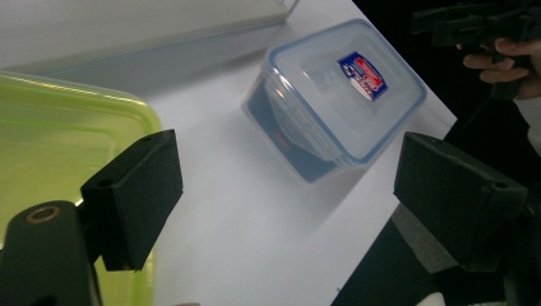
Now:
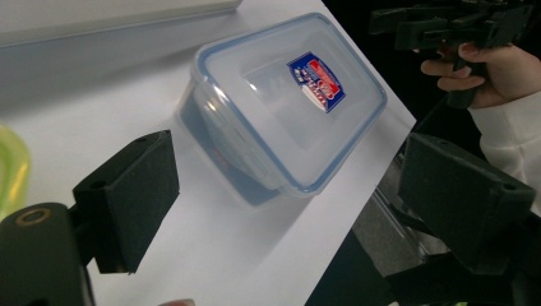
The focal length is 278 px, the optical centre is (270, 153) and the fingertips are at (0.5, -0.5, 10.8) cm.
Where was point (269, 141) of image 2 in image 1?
[326, 121]
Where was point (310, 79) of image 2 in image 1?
[357, 74]
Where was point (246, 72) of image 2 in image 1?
[306, 67]
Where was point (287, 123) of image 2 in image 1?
[340, 108]
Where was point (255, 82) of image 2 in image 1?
[313, 75]
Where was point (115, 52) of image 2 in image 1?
[195, 57]
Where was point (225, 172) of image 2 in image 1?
[284, 152]
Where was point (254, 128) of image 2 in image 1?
[314, 111]
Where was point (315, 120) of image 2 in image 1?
[363, 107]
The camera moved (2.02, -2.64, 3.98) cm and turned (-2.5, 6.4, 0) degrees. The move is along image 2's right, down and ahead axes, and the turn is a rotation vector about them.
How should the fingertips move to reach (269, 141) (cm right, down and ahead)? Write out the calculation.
In image 1: (326, 121)
Lens distortion: small
Corrected for the turn = (326, 121) rotated by (2.5, -6.4, 0) degrees = (294, 109)
Shift in y = 109 - 141 = -32 px
Pixels from centre = 109 - 153 = -44 px
Depth = (focal length × move down - pixels from centre × move ahead) / shift = (278 × (-2.64) - (-44) × 3.98) / (-32) = (-733.92 - (-175.12)) / (-32) = -558.8 / (-32) = 17.5 cm
Right of the camera = (x - centre x) × depth / focal length = (269 - 270) × 17.5 / 278 = -0.1 cm
Down from the camera = (y - centre y) × depth / focal length = (141 - 153) × 17.5 / 278 = -0.8 cm
Offset = (right, down, depth) - fingertips = (-0.1, -0.8, 17.5) - (0.5, -0.5, 10.8) = (-0.6, -0.3, 6.7) cm
Between the fingers? no
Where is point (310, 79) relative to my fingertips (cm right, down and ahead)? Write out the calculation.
In image 1: (357, 74)
Lens distortion: small
Corrected for the turn = (357, 74) rotated by (2.5, -6.4, 0) degrees = (325, 63)
Shift in y = 63 - 79 = -16 px
Pixels from centre = 63 - 153 = -90 px
Depth = (focal length × move down - pixels from centre × move ahead) / shift = (278 × (-2.64) - (-90) × 3.98) / (-16) = (-733.92 - (-358.2)) / (-16) = -375.72 / (-16) = 23.5 cm
Right of the camera = (x - centre x) × depth / focal length = (310 - 270) × 23.5 / 278 = 3.4 cm
Down from the camera = (y - centre y) × depth / focal length = (79 - 153) × 23.5 / 278 = -6.3 cm
Offset = (right, down, depth) - fingertips = (3.4, -6.3, 23.5) - (0.5, -0.5, 10.8) = (2.9, -5.8, 12.7) cm
Between the fingers? no
